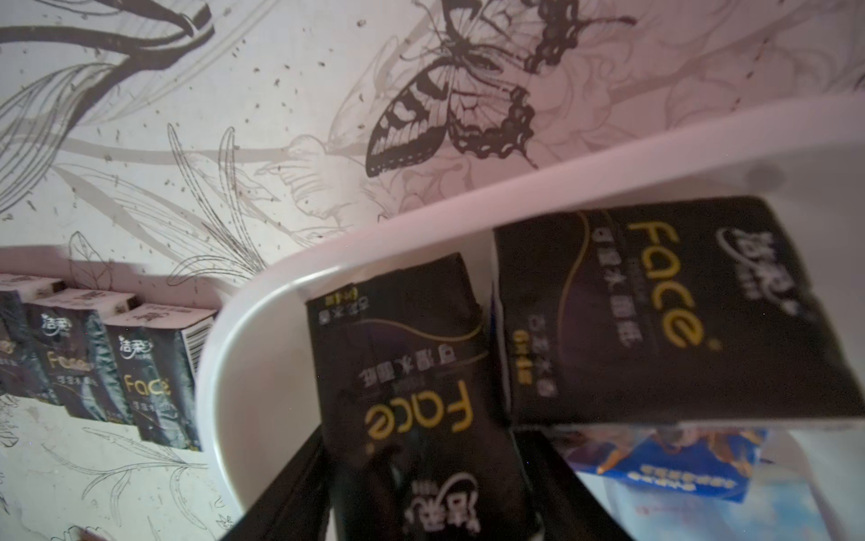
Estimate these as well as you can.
Operator: How much space is there between your fingertips and the black Face packet at pixel 425,463 (cm)? A rough figure will do.
Robot: 3
